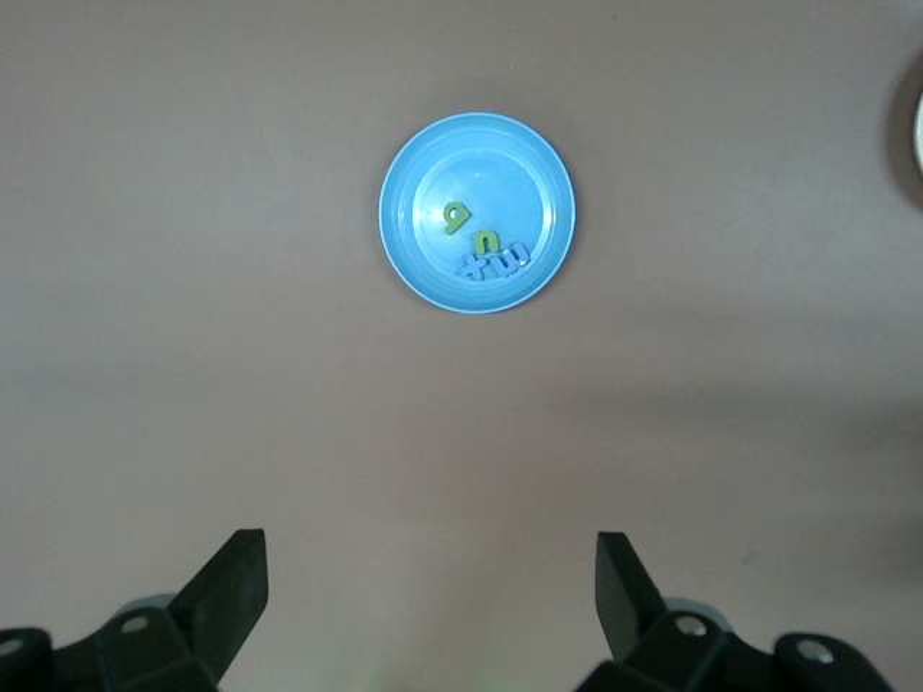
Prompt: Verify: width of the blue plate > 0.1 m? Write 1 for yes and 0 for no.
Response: 1

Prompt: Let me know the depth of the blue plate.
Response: about 0.582 m

